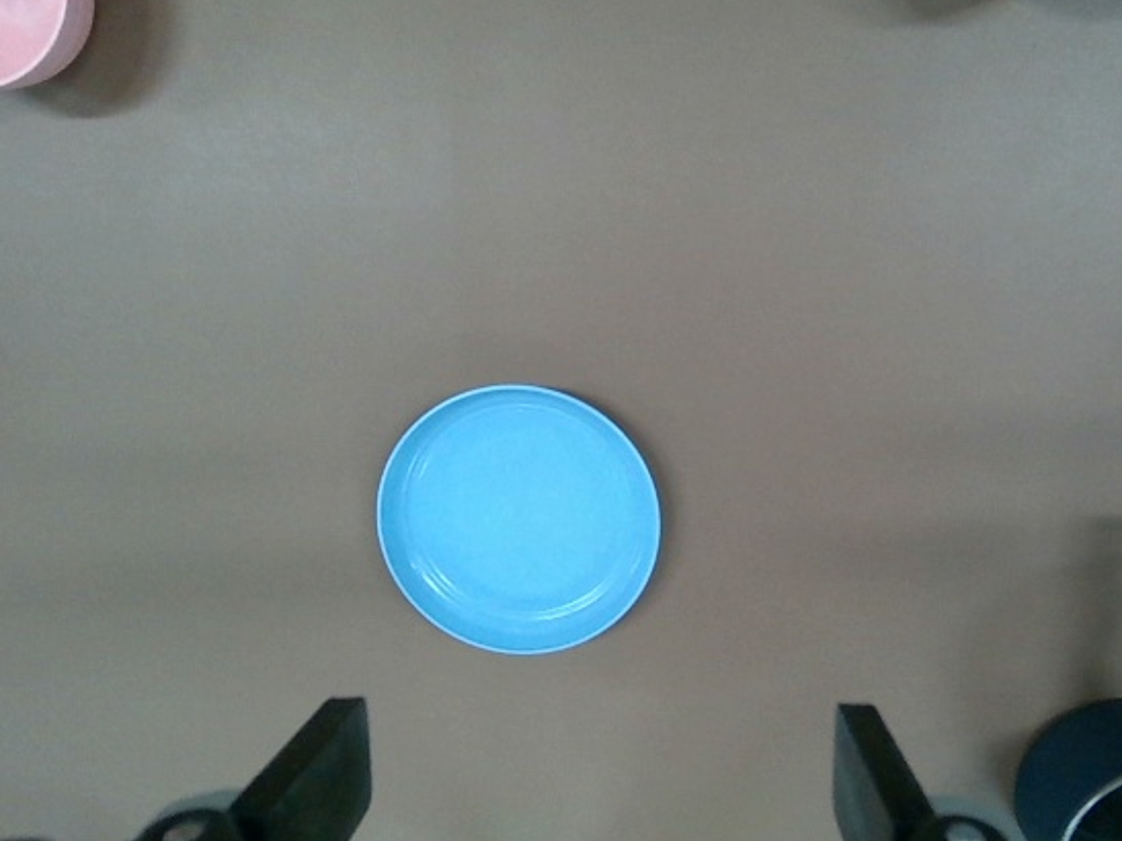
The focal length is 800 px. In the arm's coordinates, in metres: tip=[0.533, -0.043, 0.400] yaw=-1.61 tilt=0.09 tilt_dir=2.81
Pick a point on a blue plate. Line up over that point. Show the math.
Blue plate: pixel (517, 497)
Where the gripper would land: (655, 404)
Offset right in the picture: about -0.098 m
Offset up in the picture: about -0.066 m
Picture right, in the arm's axes = (cos(yaw), sin(yaw)) = (cos(-1.61), sin(-1.61)) = (-0.039, -0.999)
Picture up, in the arm's axes = (-sin(yaw), cos(yaw)) = (0.999, -0.039)
Move = offset right * picture right + offset up * picture up = -0.098 * (-0.039, -0.999) + (-0.066) * (0.999, -0.039) = (-0.062, 0.100) m
Goal = tip + move = (0.533, -0.043) + (-0.062, 0.100) = (0.471, 0.057) m
Distance to move = sqrt((-0.062)^2 + 0.100^2) = 0.118 m
Lined up already (within 0.02 m)? 0.118 >= 0.02, so no
